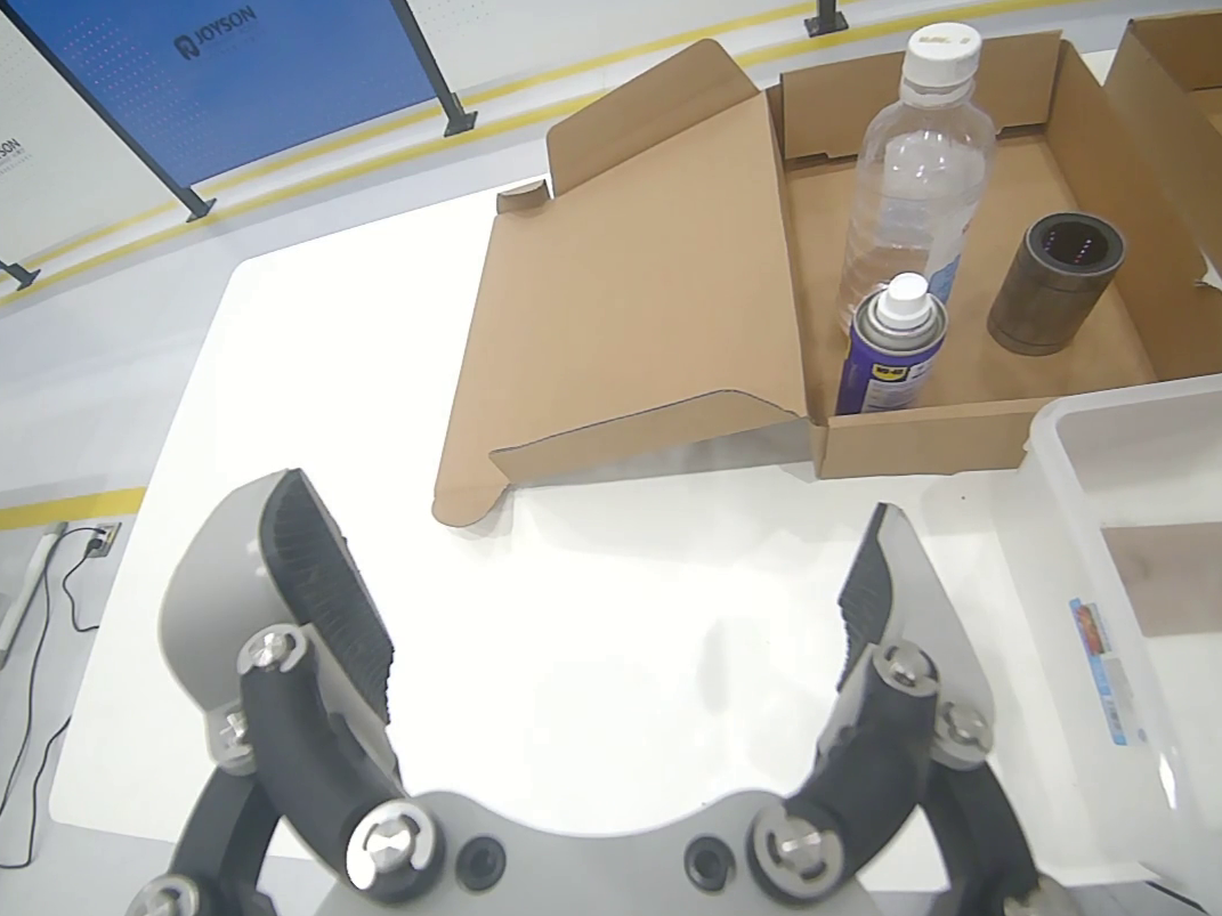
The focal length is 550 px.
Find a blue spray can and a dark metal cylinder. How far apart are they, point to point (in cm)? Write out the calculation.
Blue spray can: pixel (892, 348), depth ≈ 26.5 cm
Dark metal cylinder: pixel (1055, 284), depth ≈ 28.7 cm
Gap in the image plane ≈ 11.6 cm
Depth gap = 28.7 - 26.5 = 2.2 cm
Straight-line distance = √(gap in the image plane² + depth gap²) = √(11.6² + 2.2²) = 11.8 cm
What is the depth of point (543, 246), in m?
0.486
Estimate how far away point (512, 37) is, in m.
2.040
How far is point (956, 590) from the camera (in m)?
0.293
